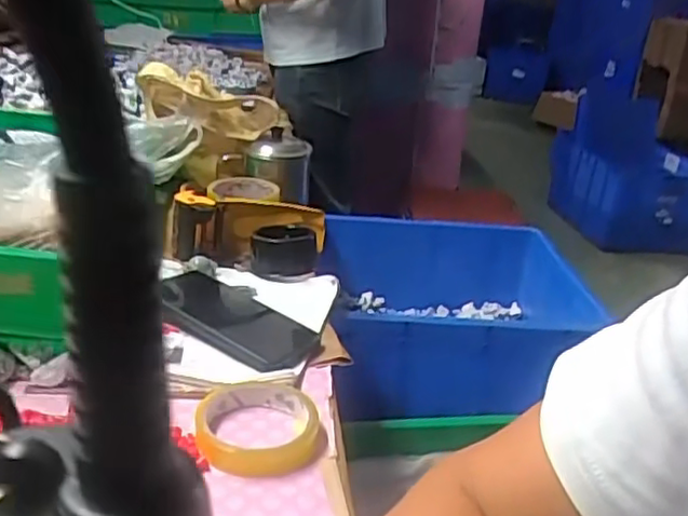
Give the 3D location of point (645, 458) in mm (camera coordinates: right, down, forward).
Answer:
(118, 79, 277)

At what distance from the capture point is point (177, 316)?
2.158 feet

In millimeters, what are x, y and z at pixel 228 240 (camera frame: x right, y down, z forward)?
(-140, -22, 853)

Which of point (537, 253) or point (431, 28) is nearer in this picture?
point (537, 253)

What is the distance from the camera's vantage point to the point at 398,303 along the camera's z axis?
1.554m

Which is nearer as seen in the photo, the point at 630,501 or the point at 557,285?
the point at 630,501

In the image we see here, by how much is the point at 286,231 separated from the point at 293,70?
45.51 inches

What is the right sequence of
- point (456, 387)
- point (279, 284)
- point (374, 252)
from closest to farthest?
point (279, 284) < point (456, 387) < point (374, 252)

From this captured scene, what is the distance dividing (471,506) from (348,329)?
2.379 feet

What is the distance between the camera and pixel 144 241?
3.669 feet

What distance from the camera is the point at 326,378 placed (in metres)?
0.610

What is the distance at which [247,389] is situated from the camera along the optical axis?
0.560 meters

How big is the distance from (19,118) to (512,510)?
112.1 centimetres

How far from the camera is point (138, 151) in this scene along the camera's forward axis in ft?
2.726

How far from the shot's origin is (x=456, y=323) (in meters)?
1.111

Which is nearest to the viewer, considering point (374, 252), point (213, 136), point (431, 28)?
point (213, 136)

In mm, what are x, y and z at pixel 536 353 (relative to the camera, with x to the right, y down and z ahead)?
(319, 159, 1171)

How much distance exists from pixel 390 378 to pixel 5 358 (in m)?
0.660

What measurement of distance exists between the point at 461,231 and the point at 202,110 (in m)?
0.723

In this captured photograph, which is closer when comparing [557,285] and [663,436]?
[663,436]

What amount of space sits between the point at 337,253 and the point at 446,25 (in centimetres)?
113.5

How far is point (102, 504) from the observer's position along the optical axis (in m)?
0.081

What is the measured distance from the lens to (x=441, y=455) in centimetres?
97.0
